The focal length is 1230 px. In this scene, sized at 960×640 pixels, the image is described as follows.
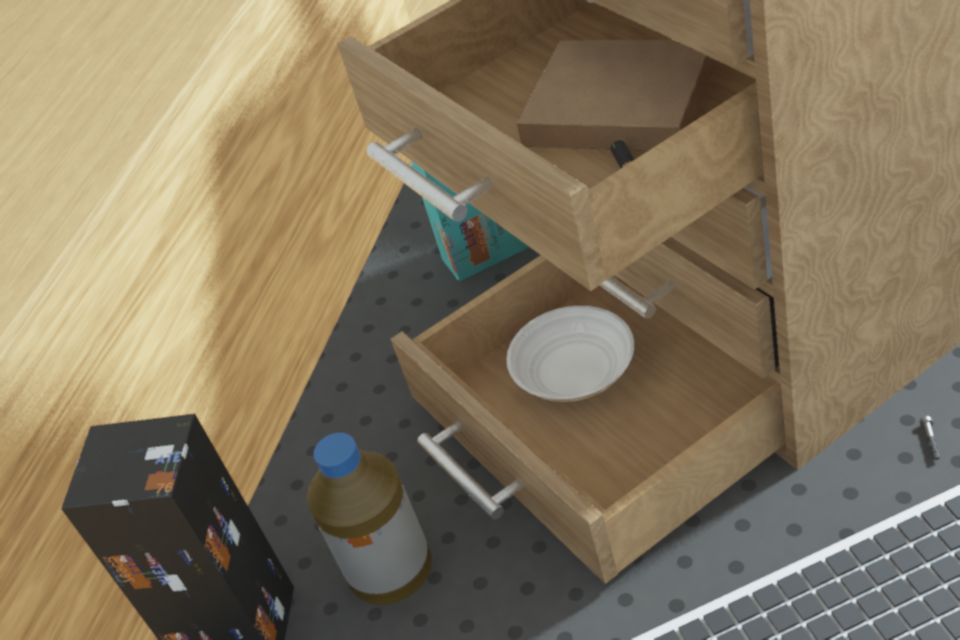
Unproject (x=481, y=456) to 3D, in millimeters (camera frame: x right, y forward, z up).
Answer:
(1, 978, -108)

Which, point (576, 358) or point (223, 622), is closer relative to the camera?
point (223, 622)

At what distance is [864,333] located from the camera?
35.15 inches

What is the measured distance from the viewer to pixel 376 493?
866 millimetres

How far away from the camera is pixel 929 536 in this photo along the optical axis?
2.784 feet

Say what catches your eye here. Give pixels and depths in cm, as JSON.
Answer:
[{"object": "box", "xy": [177, 532], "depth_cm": 79.7}]

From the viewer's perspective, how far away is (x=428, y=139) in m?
0.81

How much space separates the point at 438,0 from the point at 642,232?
2.84 m

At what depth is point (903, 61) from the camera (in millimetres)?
761

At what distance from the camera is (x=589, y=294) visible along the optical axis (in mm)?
1103

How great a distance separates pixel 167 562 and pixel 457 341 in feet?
1.07

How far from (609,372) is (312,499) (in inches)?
11.08

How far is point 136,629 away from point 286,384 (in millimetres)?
377

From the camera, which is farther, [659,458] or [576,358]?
[576,358]

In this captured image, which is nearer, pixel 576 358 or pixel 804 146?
pixel 804 146

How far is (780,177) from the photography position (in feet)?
2.45

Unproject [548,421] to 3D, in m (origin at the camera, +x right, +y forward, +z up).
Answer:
(0.056, 1.006, -0.083)

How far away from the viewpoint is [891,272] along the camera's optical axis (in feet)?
2.87
